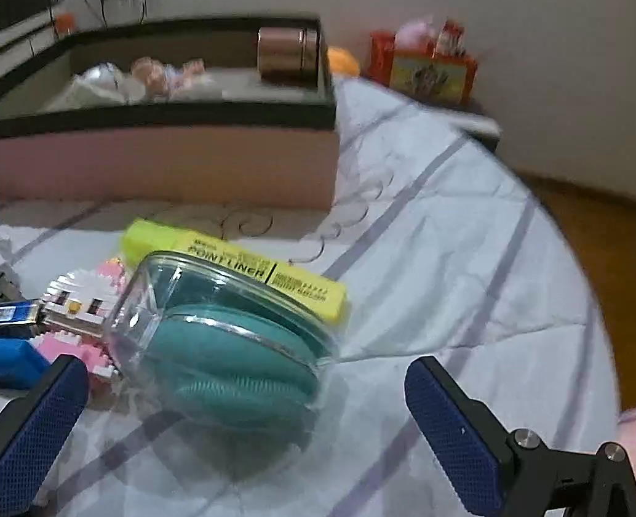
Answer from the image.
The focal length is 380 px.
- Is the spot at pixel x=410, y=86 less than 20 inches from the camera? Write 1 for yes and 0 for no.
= 0
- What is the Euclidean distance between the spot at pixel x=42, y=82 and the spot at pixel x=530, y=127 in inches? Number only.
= 65.8
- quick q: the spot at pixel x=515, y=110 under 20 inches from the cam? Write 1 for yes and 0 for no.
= 0
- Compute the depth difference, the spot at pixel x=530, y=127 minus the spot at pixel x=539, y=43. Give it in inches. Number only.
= 10.4
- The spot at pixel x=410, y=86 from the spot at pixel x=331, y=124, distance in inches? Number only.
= 42.0
